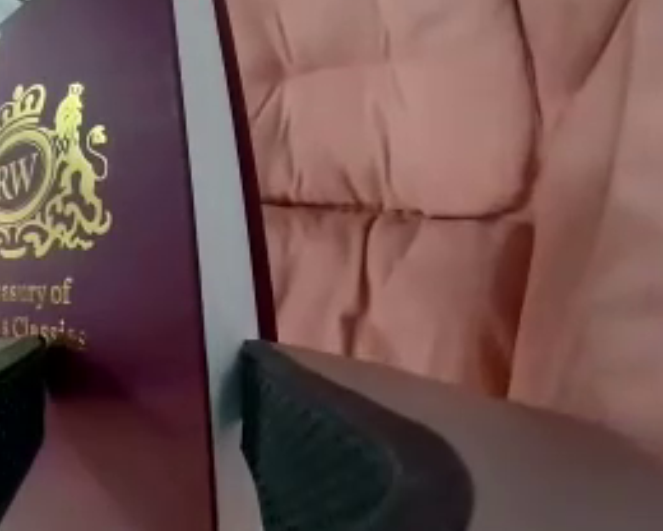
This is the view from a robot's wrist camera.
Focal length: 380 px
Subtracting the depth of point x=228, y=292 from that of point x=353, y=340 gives 289 mm.
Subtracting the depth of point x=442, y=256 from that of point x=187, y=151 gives -280 mm.
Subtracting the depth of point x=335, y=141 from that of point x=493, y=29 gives -103 mm.
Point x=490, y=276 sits 335 mm from the camera.
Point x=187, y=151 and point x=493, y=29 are 294 mm apart.
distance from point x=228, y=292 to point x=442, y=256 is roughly 292 mm
